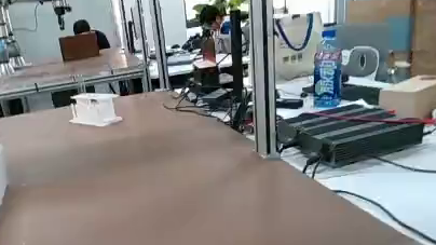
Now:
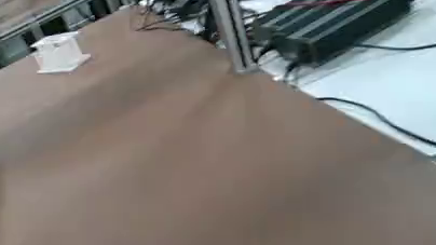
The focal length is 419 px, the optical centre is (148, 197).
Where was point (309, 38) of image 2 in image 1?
[331, 140]
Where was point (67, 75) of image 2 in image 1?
[97, 128]
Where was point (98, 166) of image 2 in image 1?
[118, 203]
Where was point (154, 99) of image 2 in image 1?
[180, 163]
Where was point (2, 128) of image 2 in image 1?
[26, 157]
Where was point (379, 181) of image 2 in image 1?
out of view
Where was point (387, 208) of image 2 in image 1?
out of view
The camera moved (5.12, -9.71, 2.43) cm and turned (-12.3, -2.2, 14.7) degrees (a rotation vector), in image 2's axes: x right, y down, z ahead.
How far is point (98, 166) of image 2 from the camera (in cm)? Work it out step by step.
In image 1: (118, 203)
Lens distortion: small
With the camera's turn undone = (118, 203) rotated by (12.3, 2.2, -14.7) degrees = (125, 119)
Shift in y = 119 − 166 = -47 px
Pixels from centre = 119 − 197 = -78 px
Depth = (focal length × move down − pixels from centre × move ahead) / shift = (419 × (-9.71) − (-78) × 2.43) / (-47) = (-4068.49 − (-189.54)) / (-47) = -3878.95 / (-47) = 82.5 cm
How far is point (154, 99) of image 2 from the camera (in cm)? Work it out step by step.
In image 1: (180, 163)
Lens distortion: small
With the camera's turn undone = (180, 163) rotated by (12.3, 2.2, -14.7) degrees = (176, 60)
Shift in y = 60 − 99 = -39 px
Pixels from centre = 60 − 197 = -137 px
Depth = (focal length × move down − pixels from centre × move ahead) / shift = (419 × (-9.71) − (-137) × 2.43) / (-39) = (-4068.49 − (-332.91)) / (-39) = -3735.58 / (-39) = 95.8 cm
